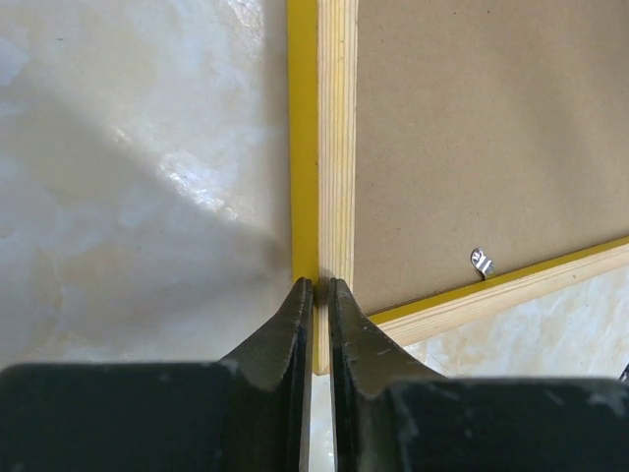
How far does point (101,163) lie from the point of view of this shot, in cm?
12.2 cm
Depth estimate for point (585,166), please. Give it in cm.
23.8 cm
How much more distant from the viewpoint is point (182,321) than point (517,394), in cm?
11.4 cm
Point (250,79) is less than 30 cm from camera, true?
yes
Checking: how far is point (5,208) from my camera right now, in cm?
11.3 cm
